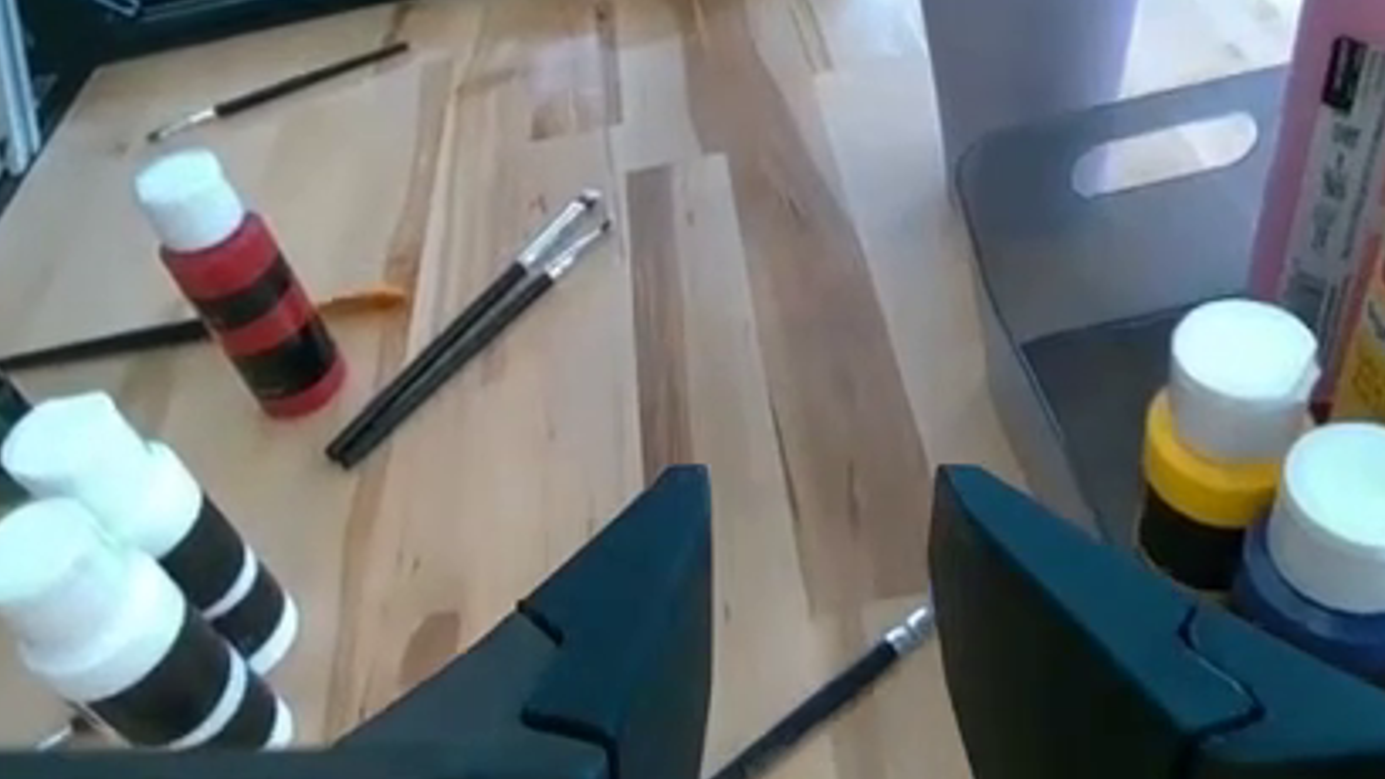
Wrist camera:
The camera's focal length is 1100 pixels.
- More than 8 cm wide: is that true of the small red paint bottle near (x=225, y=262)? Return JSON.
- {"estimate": false}
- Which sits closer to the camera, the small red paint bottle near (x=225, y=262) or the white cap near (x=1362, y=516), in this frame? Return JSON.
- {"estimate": "white cap"}
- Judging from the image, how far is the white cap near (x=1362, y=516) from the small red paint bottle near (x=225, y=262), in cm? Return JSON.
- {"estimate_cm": 31.8}
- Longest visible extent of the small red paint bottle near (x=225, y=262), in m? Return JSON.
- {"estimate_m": 0.100}
